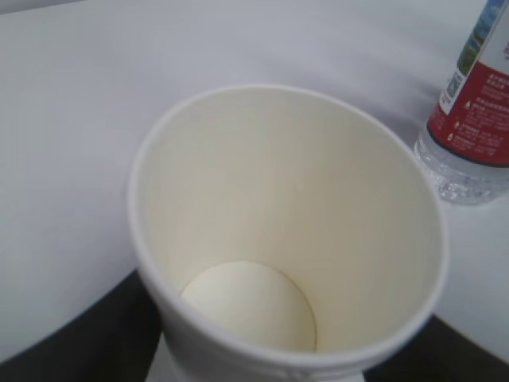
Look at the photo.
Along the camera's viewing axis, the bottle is 223 mm out.
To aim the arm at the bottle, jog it 115 mm to the right and 9 mm up.
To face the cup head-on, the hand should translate 10 mm to the right and 5 mm up.
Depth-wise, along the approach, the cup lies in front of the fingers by 26 mm.
